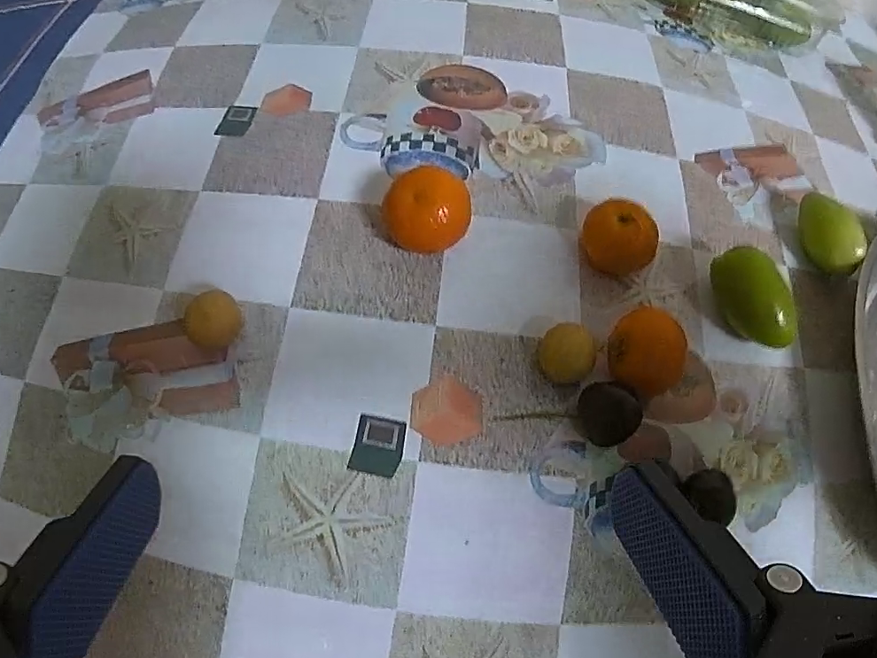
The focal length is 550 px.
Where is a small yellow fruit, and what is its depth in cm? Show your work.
Location: (565, 351)
Edge pixels: (566, 322), (566, 383)
Size in the image = 383 - 322 = 61 px
Actual size: about 2.5 cm
Depth = focal length * actual size / size in the image = 550 * 2.5 / 61 = 22.5 cm
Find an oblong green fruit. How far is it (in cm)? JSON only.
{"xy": [752, 295], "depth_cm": 20.8}
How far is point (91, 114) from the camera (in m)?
0.312
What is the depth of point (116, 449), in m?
0.218
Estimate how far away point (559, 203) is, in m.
0.266
